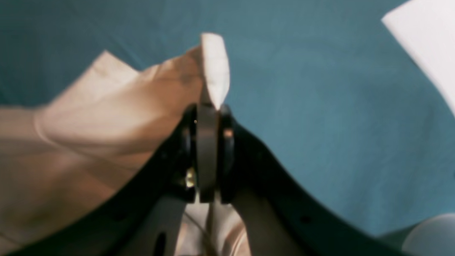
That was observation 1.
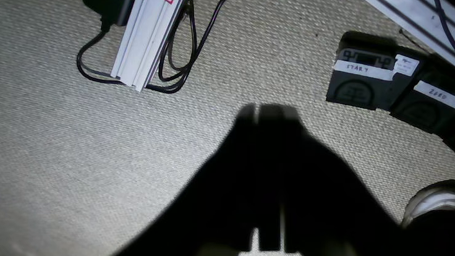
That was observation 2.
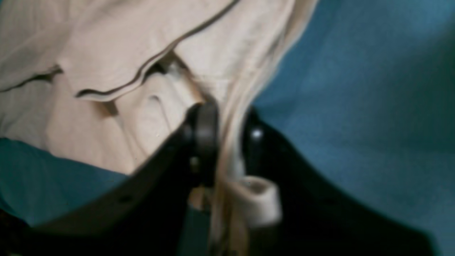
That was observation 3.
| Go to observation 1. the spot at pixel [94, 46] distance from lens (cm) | 24.6 |
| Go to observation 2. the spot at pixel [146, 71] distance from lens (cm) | 60.5 |
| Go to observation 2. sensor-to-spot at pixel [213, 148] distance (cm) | 75.9 |
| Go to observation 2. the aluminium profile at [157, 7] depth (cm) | 53.5 |
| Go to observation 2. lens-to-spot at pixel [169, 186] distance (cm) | 86.8 |
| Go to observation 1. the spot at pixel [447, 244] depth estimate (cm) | 20.3 |
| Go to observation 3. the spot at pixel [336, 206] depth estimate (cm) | 5.4 |
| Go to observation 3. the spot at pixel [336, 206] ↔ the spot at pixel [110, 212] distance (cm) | 6.2 |
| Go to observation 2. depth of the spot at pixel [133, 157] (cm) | 83.5 |
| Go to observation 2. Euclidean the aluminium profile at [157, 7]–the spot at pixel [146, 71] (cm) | 11.5 |
